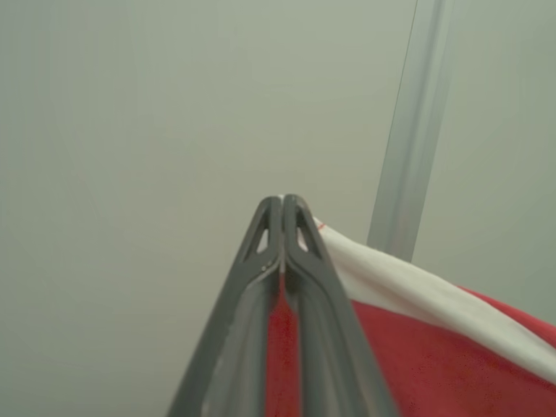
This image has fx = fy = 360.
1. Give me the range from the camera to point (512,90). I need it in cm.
45.7 cm
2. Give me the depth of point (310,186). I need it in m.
0.401 m
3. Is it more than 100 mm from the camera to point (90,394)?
yes
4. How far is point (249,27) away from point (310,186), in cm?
18.0 cm
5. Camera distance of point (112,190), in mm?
336 mm
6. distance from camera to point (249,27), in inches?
13.6 in
